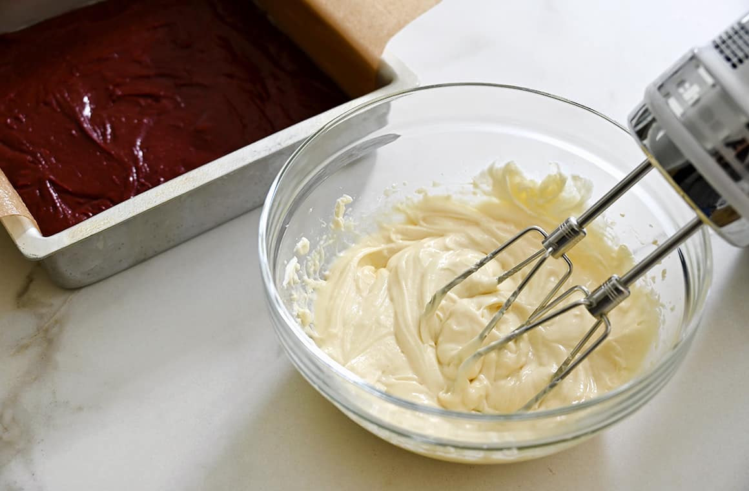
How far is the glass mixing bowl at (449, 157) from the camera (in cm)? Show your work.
Opposite edges: (258, 262), (713, 262)
Actual size ≈ 19.8 cm
Size in the image = 713 − 258 = 455 px
Focal length ≈ 1350 px
Distance from the camera = focal length × actual size ÷ size in the image = 1350 × 19.8 ÷ 455 = 58.7 cm
